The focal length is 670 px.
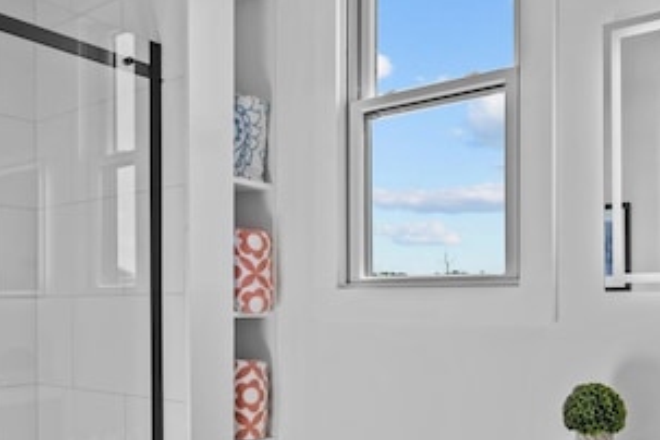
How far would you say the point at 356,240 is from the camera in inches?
76.6

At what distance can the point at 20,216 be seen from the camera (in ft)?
5.83

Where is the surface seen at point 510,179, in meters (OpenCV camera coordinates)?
(0.45, -0.10, 1.63)

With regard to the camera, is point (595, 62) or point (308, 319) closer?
point (595, 62)

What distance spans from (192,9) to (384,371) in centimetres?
108

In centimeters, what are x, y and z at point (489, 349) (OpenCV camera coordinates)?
(39, 32, 158)

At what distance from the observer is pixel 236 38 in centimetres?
231

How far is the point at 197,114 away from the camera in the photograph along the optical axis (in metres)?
1.93

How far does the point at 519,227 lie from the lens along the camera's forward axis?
5.17 feet

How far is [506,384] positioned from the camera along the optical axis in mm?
1536

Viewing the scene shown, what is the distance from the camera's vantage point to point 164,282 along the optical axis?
6.34 feet

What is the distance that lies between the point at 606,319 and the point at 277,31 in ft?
4.40

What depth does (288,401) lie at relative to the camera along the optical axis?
2.03m

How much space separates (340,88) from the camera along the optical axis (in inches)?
79.0

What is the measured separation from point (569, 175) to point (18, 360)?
1380 mm

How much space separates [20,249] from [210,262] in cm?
43

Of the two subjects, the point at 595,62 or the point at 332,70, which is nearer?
the point at 595,62

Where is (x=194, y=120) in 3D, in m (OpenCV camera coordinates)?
(-0.34, -0.25, 1.92)

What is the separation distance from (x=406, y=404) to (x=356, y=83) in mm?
938

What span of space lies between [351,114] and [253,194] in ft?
1.39
